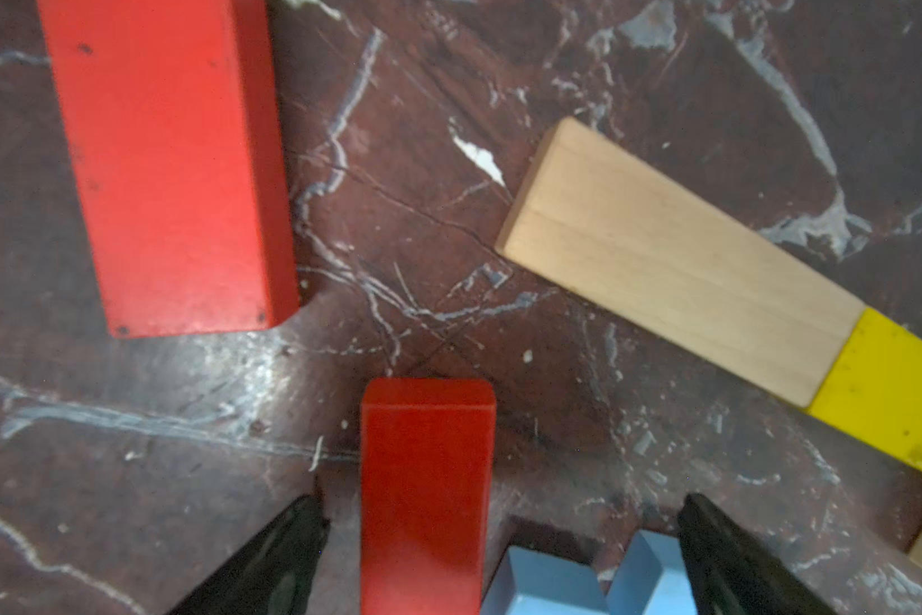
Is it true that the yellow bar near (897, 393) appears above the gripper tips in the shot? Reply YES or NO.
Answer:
YES.
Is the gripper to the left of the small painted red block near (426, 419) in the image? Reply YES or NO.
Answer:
NO.
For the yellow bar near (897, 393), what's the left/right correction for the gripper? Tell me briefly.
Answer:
Around 4.2in to the right.
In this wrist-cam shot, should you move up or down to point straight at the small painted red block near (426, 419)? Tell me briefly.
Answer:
Move up in the image.
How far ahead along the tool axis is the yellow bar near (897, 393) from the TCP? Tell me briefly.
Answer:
Looks like 0.8in.
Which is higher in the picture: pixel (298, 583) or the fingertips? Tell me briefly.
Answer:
The fingertips are higher in the picture.
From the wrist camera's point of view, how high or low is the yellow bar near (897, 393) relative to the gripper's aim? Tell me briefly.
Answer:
Roughly 0.8in up.
